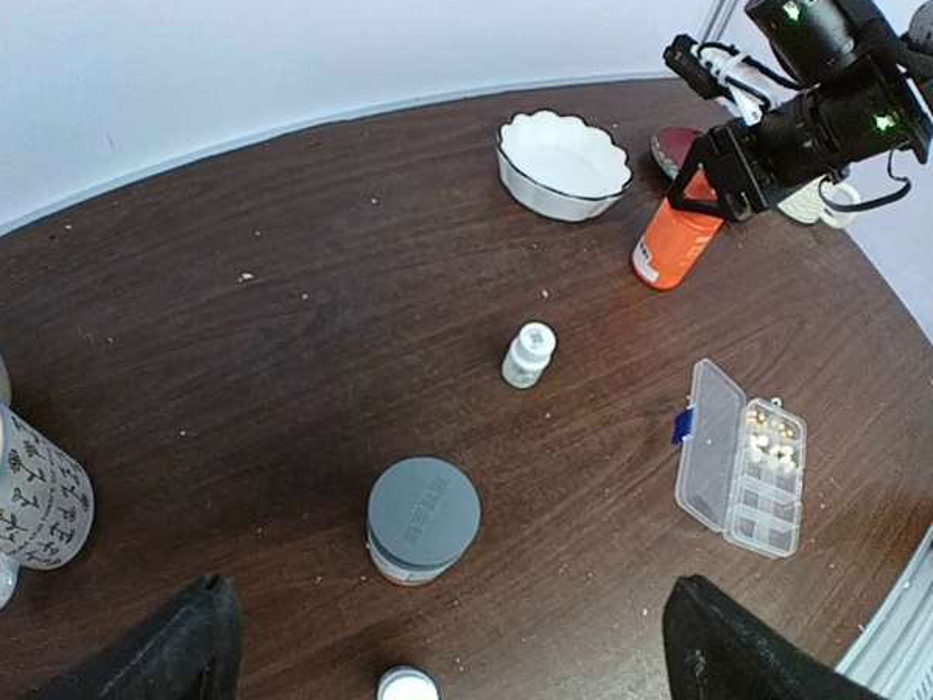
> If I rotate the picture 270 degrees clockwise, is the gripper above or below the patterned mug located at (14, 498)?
above
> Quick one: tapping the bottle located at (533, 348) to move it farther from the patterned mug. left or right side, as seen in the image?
left
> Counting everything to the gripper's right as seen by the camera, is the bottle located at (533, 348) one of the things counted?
yes
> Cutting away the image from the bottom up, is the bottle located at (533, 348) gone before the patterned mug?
no
